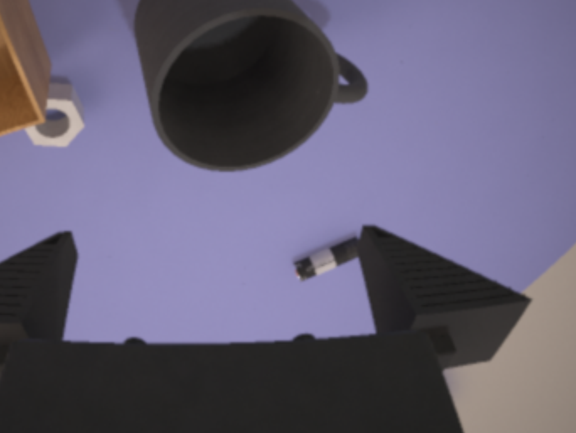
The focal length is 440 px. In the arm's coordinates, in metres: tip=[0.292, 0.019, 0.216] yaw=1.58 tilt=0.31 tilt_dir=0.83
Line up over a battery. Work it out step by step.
Battery: at (327, 260)
Going straight down, the gripper lands at: (155, 35)
Offset right in the image: about 0.141 m
Offset up in the image: about -0.247 m
Image right, in the arm's axes = (cos(yaw), sin(yaw)) = (cos(1.58), sin(1.58)) = (-0.009, 1.000)
Image up, in the arm's axes = (-sin(yaw), cos(yaw)) = (-1.000, -0.009)
Move = offset right * image right + offset up * image up = 0.141 * (-0.009, 1.000) + (-0.247) * (-1.000, -0.009) = (0.246, 0.143) m
Goal = tip + move = (0.292, 0.019) + (0.246, 0.143) = (0.538, 0.162) m
Length of the move = sqrt(0.246^2 + 0.143^2) = 0.285 m
Lined up before moving (within 0.02 m)? 0.285 >= 0.02, so no
